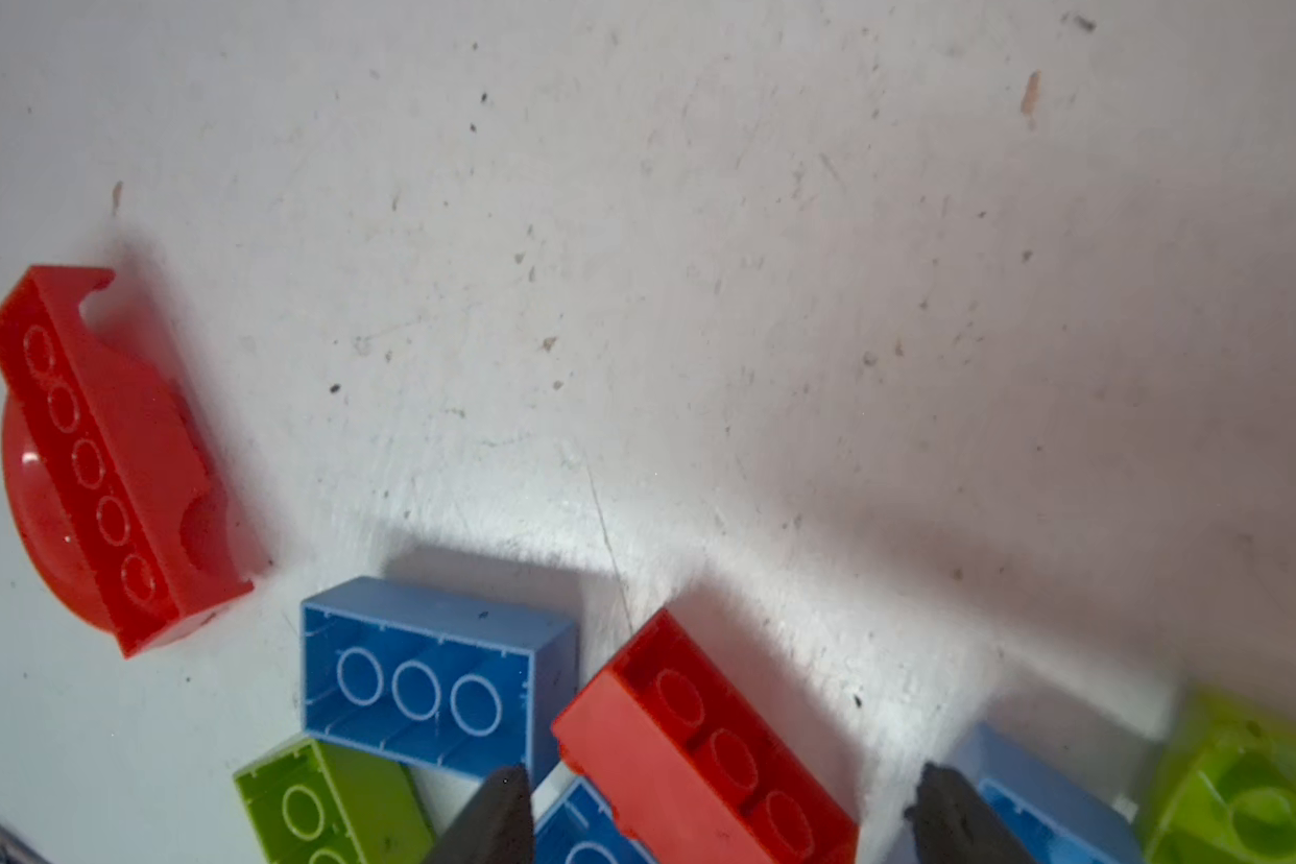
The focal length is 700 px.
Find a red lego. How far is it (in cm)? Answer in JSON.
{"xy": [708, 791], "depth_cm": 13.2}
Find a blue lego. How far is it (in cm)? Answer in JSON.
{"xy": [436, 678], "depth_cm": 15.9}
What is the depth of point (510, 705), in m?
0.16
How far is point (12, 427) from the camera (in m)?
0.20
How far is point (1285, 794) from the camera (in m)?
0.12
